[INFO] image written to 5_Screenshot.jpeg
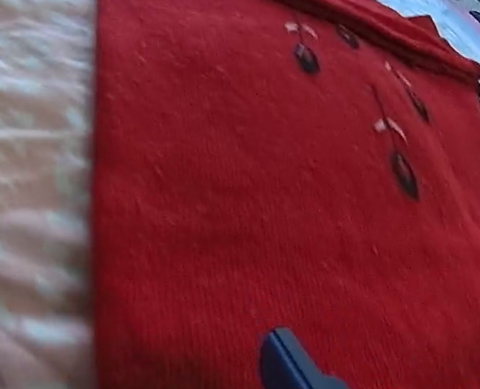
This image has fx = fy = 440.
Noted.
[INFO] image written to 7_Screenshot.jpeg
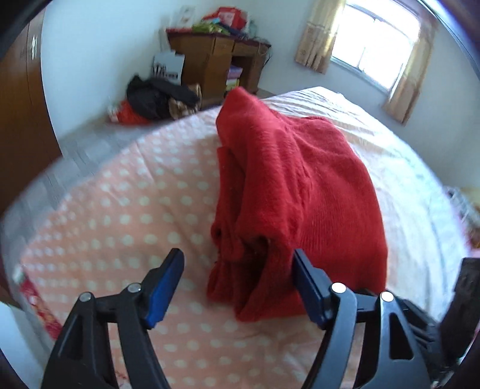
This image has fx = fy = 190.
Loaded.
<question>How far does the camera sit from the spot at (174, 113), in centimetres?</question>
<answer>Around 126.0 cm.</answer>
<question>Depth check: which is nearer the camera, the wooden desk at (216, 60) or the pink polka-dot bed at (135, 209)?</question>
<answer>Should be the pink polka-dot bed.</answer>
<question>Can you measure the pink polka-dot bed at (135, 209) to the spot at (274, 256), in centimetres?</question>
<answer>About 12.7 cm apart.</answer>
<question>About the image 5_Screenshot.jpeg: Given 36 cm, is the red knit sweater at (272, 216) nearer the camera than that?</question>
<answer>yes</answer>
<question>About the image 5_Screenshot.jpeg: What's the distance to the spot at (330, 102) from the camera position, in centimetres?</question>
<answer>It's 23.0 cm away.</answer>
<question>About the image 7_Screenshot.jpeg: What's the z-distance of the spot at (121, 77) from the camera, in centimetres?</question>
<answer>109.2 cm or so.</answer>
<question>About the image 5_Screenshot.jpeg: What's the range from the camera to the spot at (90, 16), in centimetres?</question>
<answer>20.6 cm.</answer>
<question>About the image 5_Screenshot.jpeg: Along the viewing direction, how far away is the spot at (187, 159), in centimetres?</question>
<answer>Approximately 16.1 cm.</answer>
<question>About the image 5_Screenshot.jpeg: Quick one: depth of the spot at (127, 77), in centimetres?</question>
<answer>About 17.6 cm.</answer>
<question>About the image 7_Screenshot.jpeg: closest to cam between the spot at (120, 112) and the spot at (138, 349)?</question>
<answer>The spot at (138, 349), it seems.</answer>
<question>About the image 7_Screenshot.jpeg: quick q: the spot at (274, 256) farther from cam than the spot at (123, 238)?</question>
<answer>no</answer>
